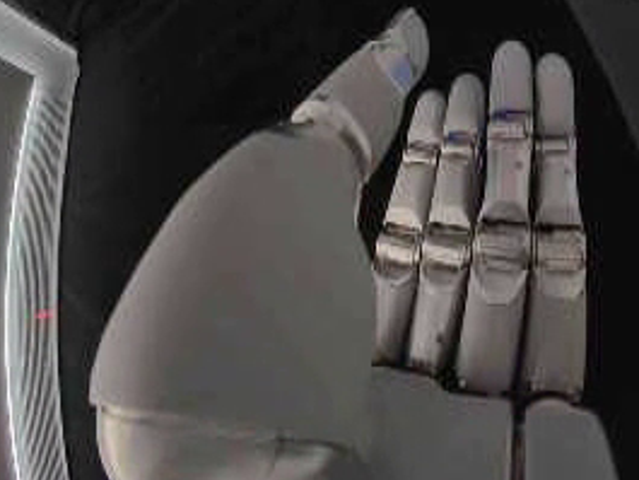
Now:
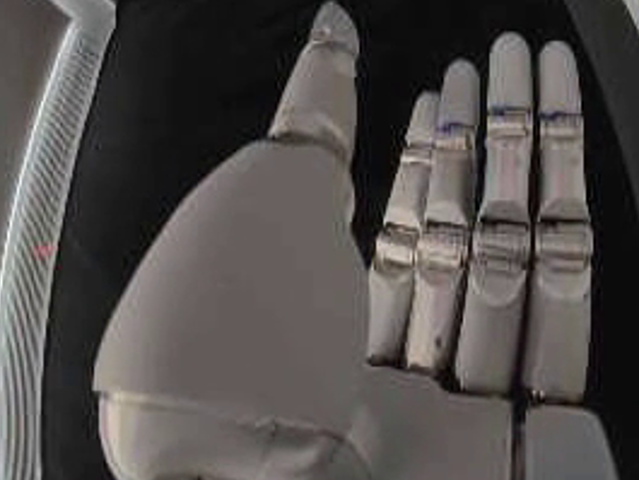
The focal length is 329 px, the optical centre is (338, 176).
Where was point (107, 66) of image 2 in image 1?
[76, 113]
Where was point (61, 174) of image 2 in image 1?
[49, 232]
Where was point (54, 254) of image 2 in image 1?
[54, 315]
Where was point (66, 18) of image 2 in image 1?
[28, 76]
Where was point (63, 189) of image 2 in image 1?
[53, 247]
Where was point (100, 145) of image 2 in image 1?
[81, 194]
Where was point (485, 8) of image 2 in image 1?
out of view
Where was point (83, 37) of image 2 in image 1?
[49, 91]
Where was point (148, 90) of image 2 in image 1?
[118, 127]
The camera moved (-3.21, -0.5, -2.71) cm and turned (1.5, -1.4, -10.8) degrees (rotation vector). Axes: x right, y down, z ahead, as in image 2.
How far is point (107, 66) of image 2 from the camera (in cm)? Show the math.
Same point in image 1: (76, 113)
Lens distortion: too large to triangulate
Estimated depth ≈ 139.8 cm
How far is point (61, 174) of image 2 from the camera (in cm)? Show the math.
Same point in image 1: (49, 232)
Lens distortion: too large to triangulate
Estimated depth ≈ 125.0 cm
